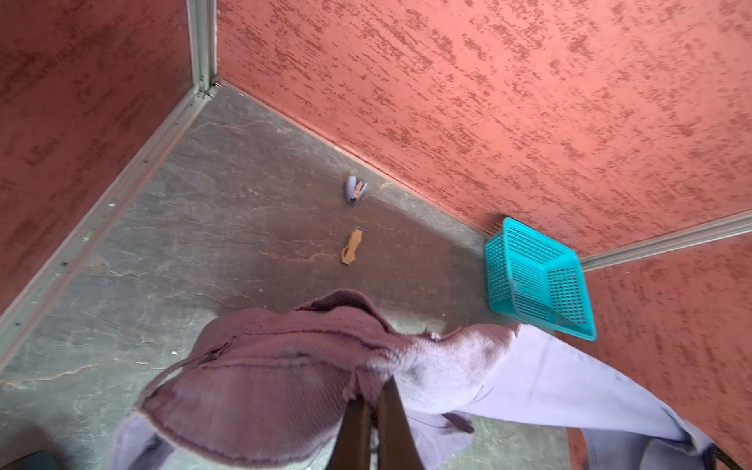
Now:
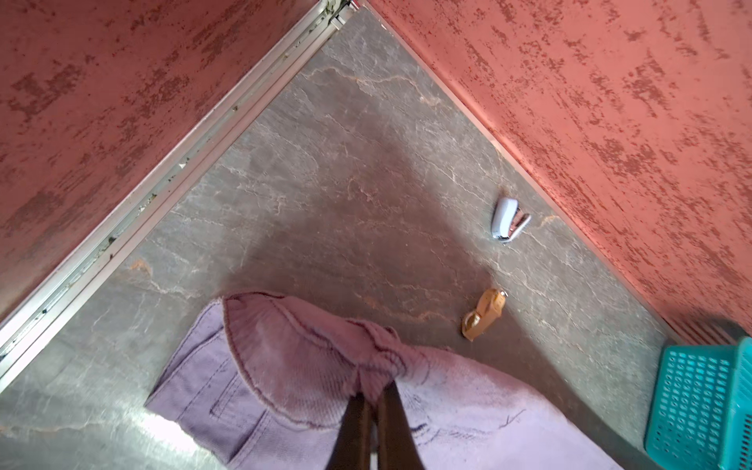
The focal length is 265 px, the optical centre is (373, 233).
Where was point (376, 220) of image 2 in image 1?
[264, 206]
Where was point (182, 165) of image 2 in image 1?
[111, 204]
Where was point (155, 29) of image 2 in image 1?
[94, 116]
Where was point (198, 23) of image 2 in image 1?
[117, 110]
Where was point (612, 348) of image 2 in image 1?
[450, 252]
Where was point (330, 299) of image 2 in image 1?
[243, 258]
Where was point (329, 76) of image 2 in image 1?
[210, 128]
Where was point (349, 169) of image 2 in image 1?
[237, 179]
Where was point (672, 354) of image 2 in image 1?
[487, 246]
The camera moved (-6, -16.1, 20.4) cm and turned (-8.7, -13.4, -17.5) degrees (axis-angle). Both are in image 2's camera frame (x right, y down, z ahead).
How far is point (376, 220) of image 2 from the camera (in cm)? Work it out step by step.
Same point in image 1: (264, 206)
Lens distortion: small
Corrected for the turn = (264, 206) rotated by (8.7, 13.4, 17.5) degrees = (346, 146)
Shift in y = 146 − 220 = -74 px
Pixels from centre = 146 − 233 = -87 px
Depth = (focal length × move down − pixels from centre × move ahead) / shift = (265 × (-16.1) − (-87) × 20.4) / (-74) = (-4266.5 − (-1774.8)) / (-74) = -2491.7 / (-74) = 33.7 cm
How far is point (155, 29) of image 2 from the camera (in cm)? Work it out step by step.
Same point in image 1: (94, 116)
Lens distortion: small, but non-square pixels can throw off triangulation
Estimated depth ≈ 20.0 cm
